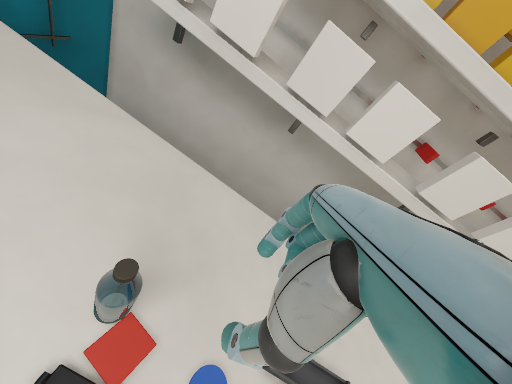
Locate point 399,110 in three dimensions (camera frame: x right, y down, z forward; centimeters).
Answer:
(49.8, -28.3, 70.1)

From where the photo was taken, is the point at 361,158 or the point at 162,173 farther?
the point at 361,158

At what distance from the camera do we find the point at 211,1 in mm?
1164

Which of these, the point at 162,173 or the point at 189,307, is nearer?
the point at 189,307

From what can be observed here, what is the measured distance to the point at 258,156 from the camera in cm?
162.8

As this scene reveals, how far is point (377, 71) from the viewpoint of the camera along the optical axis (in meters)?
1.11

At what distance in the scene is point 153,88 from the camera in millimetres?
1575

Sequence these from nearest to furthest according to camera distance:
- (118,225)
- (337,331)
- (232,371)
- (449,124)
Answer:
(337,331) < (232,371) < (118,225) < (449,124)

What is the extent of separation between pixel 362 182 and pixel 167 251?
1.41m

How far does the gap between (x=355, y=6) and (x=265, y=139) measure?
85.5cm

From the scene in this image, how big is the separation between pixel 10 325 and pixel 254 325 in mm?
502

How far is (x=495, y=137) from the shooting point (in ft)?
3.42

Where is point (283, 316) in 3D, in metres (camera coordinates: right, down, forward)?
(0.012, 0.055, 0.089)

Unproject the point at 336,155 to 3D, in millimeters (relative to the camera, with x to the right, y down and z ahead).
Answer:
(573, -260, 1436)

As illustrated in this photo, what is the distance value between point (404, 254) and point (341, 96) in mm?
805

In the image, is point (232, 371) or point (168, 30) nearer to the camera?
point (232, 371)

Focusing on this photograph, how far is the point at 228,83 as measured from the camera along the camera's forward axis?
4.548ft

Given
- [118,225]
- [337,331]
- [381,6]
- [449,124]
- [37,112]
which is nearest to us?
[337,331]

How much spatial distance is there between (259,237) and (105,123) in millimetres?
686

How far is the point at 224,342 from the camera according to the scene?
0.470 ft

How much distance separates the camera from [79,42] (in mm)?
1300

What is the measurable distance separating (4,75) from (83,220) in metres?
0.56

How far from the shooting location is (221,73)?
4.476 ft
